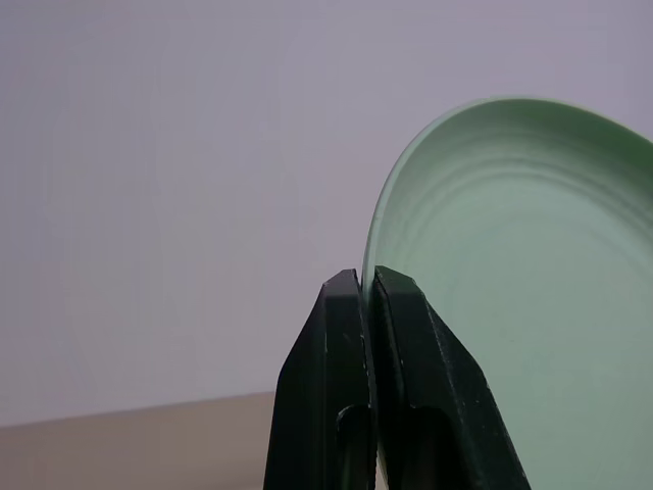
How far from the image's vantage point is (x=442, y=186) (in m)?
0.14

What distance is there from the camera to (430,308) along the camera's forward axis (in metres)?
0.07

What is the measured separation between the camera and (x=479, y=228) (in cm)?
13.7

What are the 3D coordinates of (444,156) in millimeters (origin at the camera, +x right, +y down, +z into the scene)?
(39, -30, 135)

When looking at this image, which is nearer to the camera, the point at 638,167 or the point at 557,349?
the point at 557,349

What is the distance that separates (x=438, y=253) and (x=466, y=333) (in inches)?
1.02

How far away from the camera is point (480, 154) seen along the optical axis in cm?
14.4

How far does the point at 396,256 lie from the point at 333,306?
49 millimetres

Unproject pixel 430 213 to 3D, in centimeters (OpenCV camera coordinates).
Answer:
(3.3, -1.1, 13.1)

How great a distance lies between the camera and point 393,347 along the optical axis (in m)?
0.07

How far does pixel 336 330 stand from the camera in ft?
0.23

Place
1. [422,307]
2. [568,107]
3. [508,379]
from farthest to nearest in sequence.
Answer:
1. [568,107]
2. [508,379]
3. [422,307]

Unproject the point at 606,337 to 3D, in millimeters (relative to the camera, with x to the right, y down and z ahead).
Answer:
(97, 31, 139)

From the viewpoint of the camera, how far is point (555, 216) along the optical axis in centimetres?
15.0

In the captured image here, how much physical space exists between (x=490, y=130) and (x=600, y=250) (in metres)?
0.07

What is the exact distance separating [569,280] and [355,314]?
108mm

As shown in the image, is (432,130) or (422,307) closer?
(422,307)

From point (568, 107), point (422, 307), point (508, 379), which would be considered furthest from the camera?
point (568, 107)

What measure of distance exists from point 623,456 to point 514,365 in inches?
1.67

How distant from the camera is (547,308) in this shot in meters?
0.14

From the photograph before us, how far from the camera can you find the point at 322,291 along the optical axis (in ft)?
0.26
